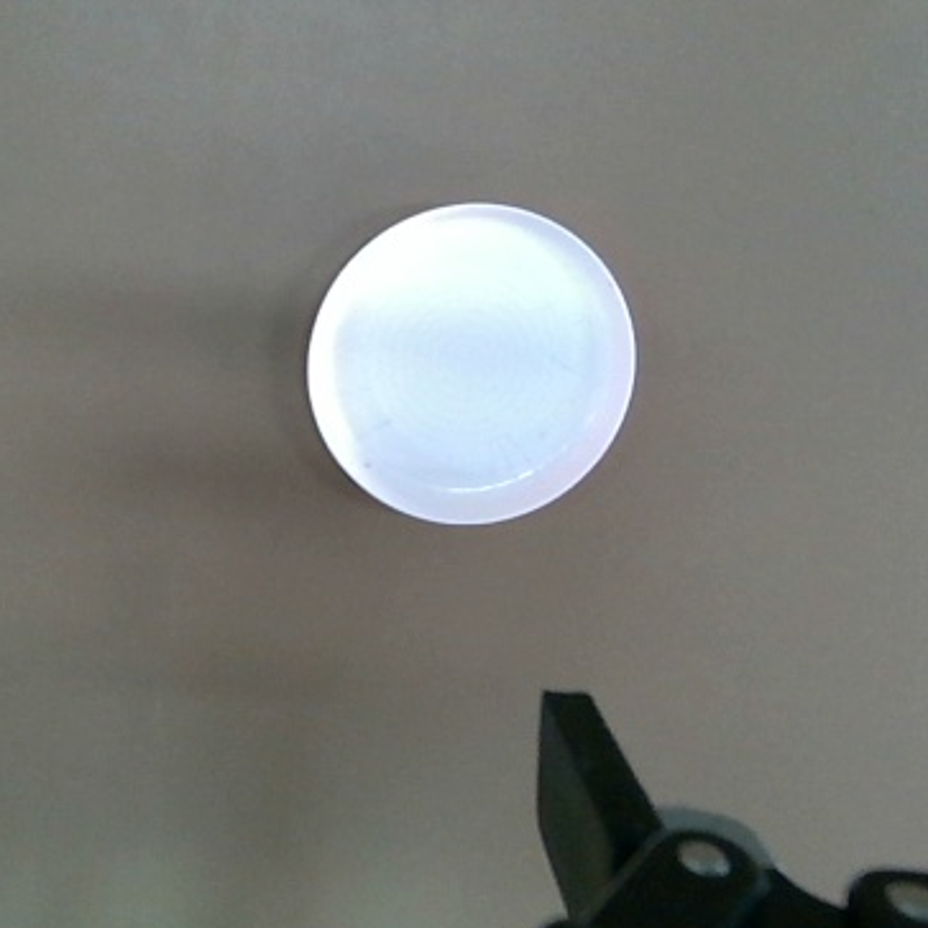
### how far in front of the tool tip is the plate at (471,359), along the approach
16.1 in

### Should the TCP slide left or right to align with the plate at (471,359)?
right

